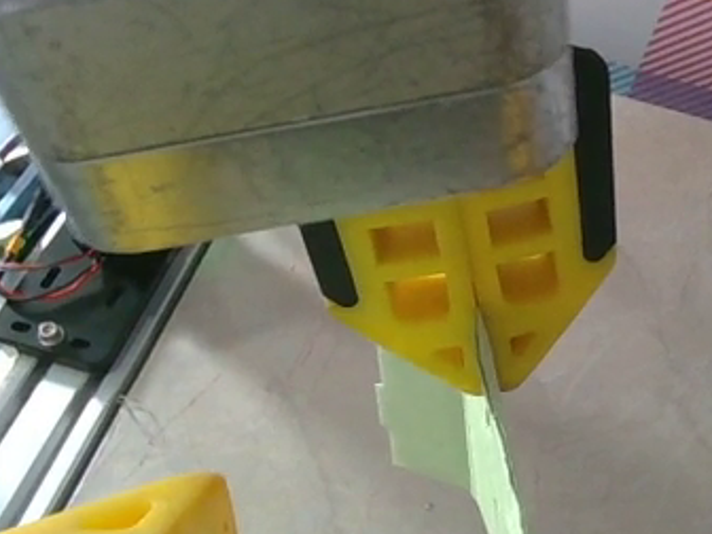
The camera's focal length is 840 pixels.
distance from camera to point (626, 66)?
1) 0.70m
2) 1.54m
1
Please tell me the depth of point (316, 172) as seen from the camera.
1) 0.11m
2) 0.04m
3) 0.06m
3
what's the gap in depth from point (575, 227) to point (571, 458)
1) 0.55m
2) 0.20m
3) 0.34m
3
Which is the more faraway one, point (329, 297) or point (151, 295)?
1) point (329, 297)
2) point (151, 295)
2
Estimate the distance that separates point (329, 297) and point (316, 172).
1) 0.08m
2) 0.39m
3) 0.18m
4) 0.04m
1
